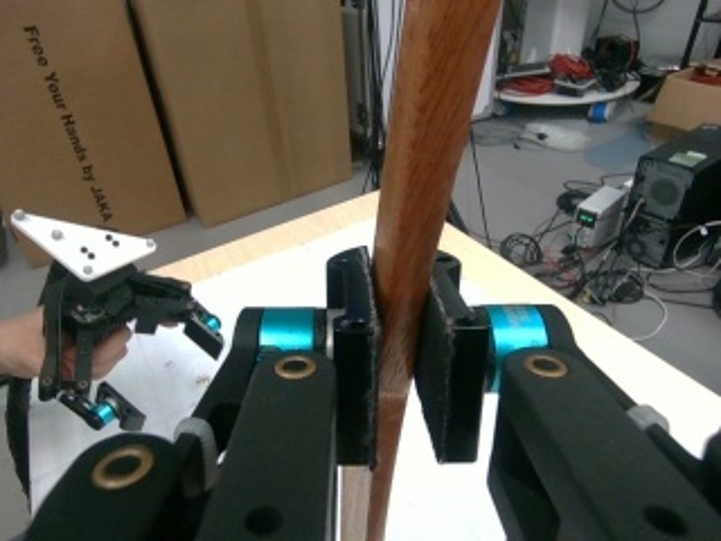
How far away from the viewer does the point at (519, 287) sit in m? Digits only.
0.63
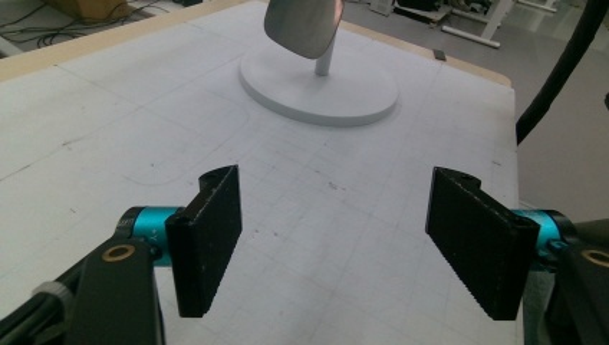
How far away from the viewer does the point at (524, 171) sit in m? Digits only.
1.34
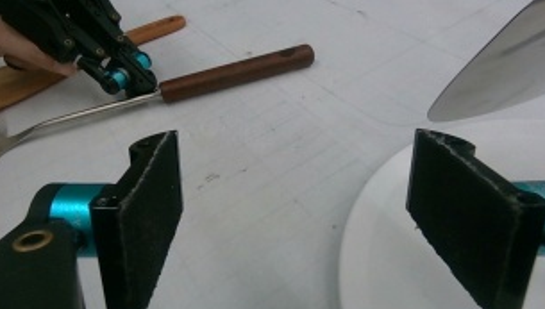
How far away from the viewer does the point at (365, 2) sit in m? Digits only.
0.39
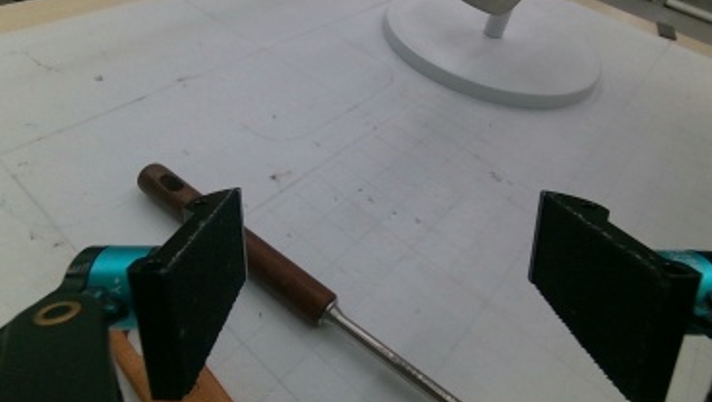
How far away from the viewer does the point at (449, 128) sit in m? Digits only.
0.31
